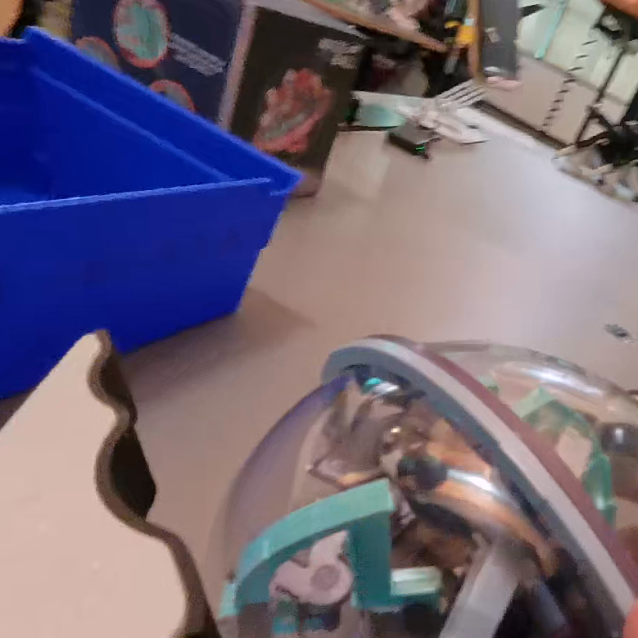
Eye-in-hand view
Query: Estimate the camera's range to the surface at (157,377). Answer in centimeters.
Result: 38.6 cm
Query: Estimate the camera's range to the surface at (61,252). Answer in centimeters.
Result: 30.9 cm
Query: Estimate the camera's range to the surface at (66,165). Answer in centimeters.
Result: 51.6 cm
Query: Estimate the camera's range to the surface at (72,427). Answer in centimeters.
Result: 10.7 cm
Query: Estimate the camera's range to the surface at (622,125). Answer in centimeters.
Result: 165.9 cm
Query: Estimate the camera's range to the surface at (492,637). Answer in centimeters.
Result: 12.9 cm
